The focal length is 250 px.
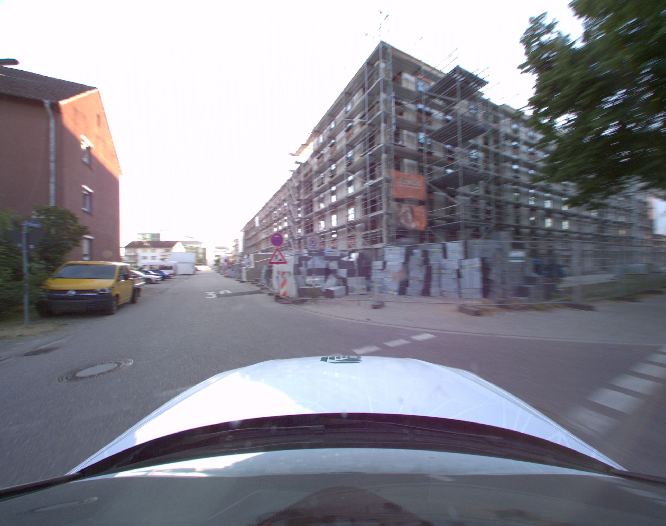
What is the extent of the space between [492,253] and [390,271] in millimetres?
4845

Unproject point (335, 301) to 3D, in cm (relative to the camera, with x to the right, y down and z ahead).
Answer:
(-9, 147, 925)

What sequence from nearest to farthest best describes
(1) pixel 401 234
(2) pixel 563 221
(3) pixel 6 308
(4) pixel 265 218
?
(3) pixel 6 308
(1) pixel 401 234
(2) pixel 563 221
(4) pixel 265 218

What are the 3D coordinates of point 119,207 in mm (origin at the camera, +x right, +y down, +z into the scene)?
(-17373, -4262, 19832)

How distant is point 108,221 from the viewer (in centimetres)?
1753

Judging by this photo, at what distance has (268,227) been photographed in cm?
4375

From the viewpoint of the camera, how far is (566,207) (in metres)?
12.6

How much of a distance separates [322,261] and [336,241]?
8380mm

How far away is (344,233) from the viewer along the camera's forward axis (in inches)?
849

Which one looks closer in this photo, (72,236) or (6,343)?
(6,343)

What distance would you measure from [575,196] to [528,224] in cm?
1646

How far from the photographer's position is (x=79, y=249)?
11.4 m

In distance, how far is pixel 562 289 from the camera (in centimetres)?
1682

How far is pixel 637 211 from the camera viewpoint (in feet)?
130

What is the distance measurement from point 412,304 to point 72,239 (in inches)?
582

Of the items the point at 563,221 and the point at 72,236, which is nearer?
the point at 72,236

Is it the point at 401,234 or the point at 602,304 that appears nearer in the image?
the point at 602,304

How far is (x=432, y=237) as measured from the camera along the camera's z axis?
18.6m

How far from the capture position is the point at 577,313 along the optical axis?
7219mm

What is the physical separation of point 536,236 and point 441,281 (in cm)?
1952

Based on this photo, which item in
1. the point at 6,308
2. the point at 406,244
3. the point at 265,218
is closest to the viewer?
the point at 6,308

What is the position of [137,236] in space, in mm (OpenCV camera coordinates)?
(-32330, -3912, 40319)

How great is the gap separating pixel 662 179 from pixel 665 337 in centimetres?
797
